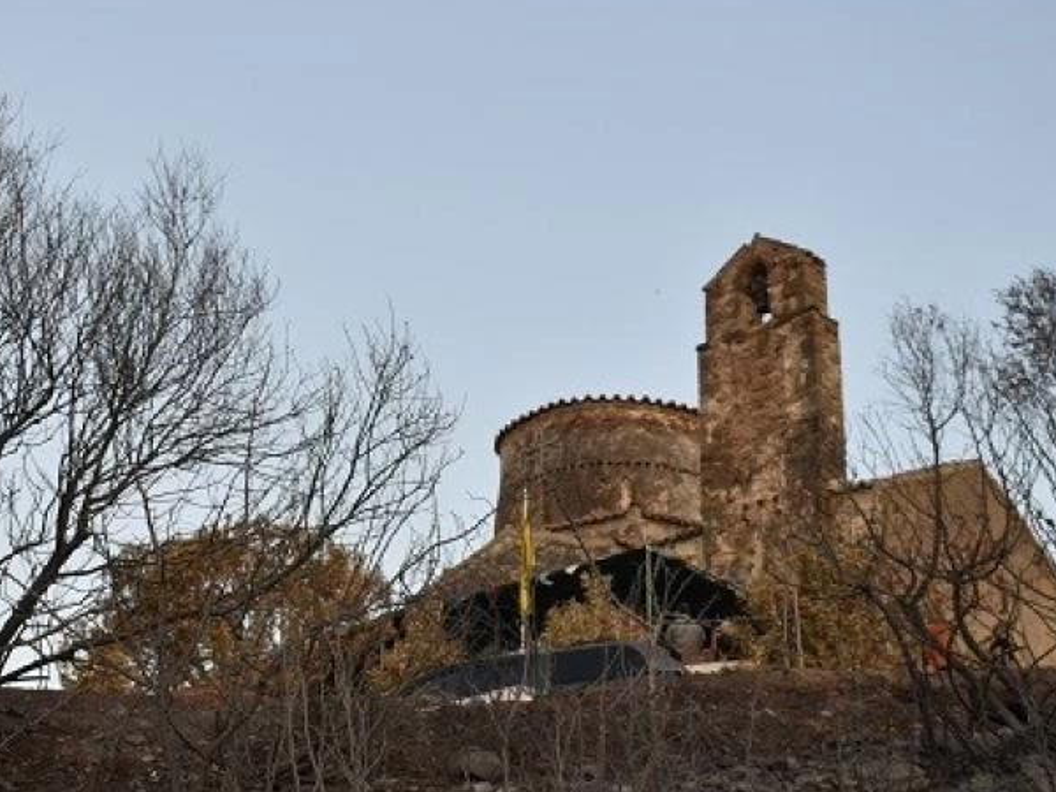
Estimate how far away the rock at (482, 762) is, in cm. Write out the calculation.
Endpoints: (453, 760), (505, 768)
Actual span: about 28.5 cm
Span in pixels = sqrt((505 - 453)^2 + (768 - 760)^2) = 53 px
Focal length: about 1540 px
Distance from the camera = focal length * actual span / span in pixels = 1540 * 28.5 / 53 = 828.1 cm
